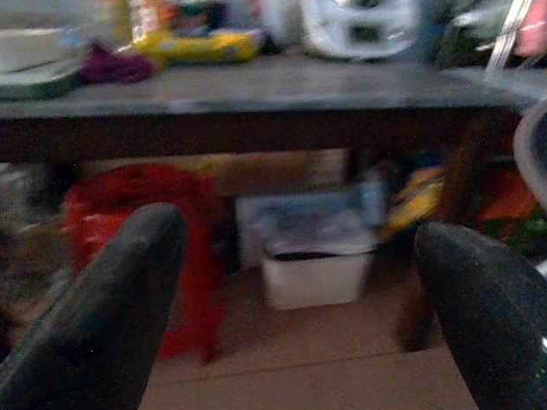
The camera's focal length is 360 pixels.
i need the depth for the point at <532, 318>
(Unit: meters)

Looks like 0.058 m.

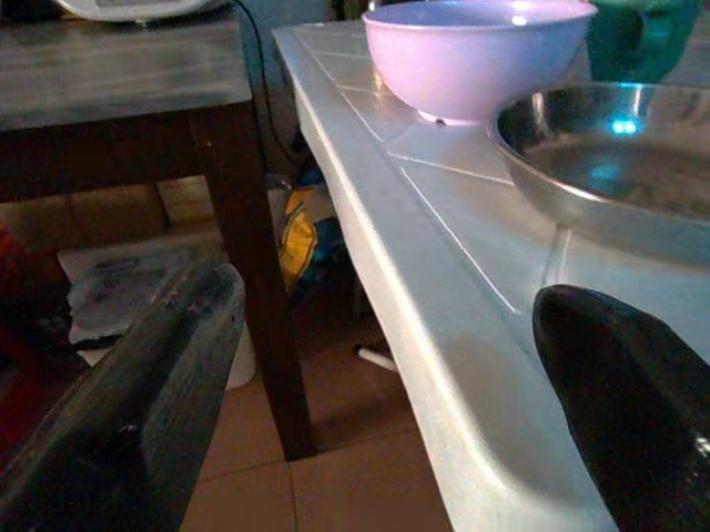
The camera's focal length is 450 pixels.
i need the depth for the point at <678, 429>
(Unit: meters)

Looks like 0.059 m.

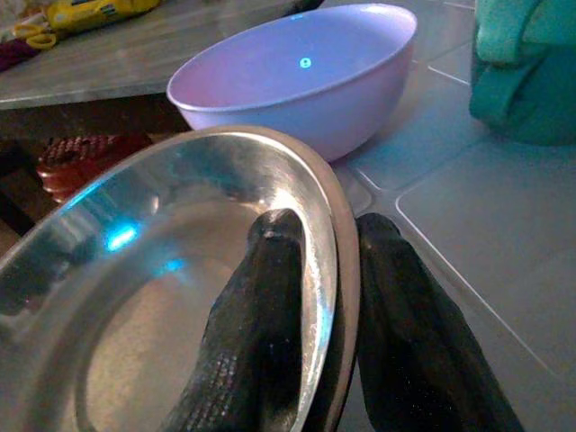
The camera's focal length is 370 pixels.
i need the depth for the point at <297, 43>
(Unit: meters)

Looks like 0.245 m.

